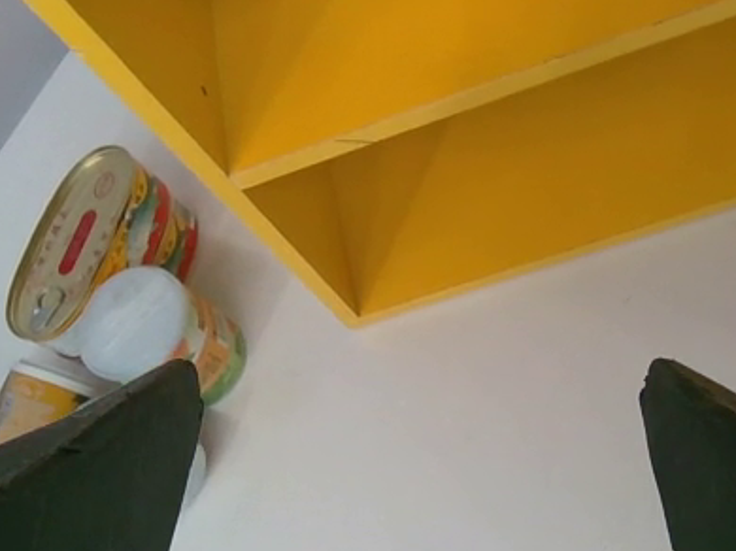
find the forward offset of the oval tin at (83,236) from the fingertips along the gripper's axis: approx. 264 mm
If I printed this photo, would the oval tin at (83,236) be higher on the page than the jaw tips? yes
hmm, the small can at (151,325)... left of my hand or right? left
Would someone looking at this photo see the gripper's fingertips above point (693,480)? yes
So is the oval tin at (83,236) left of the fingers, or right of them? left
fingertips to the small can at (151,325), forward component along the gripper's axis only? approx. 186 mm
